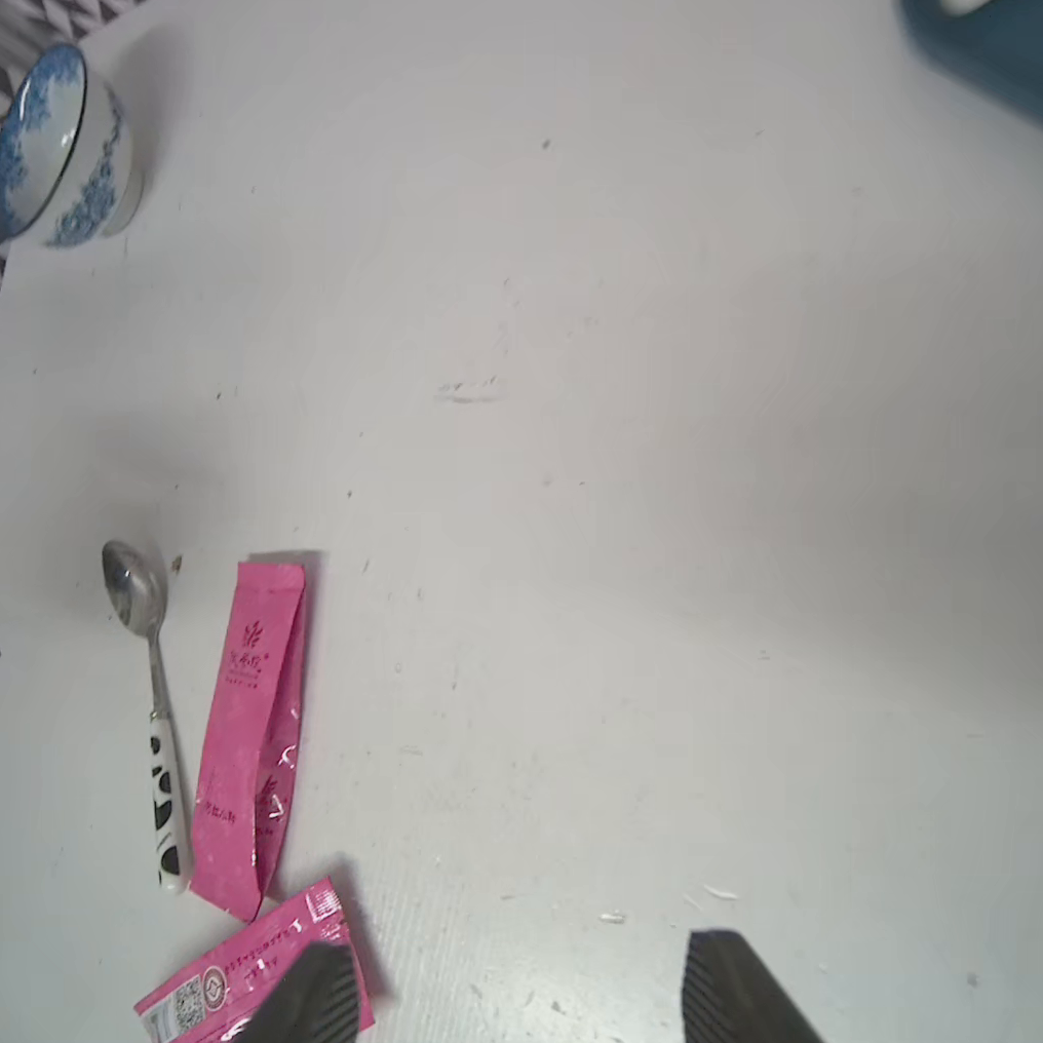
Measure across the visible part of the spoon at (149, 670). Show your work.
Physical size ≈ 16.1 cm
Opposite edges: (126, 545), (186, 871)
Size in the image = √((186 − 126)² + (871 − 545)²) = 331 px
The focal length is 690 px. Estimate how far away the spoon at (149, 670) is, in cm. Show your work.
Distance = focal length × physical size ÷ size in the image = 690 × 16.1 ÷ 331 = 33.6 cm
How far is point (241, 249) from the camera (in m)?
0.37
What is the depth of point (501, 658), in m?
0.25
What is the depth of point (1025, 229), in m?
0.18
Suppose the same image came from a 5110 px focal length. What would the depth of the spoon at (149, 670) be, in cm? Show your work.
Distance = focal length × physical size ÷ size in the image = 5110 × 16.1 ÷ 331 = 248.6 cm
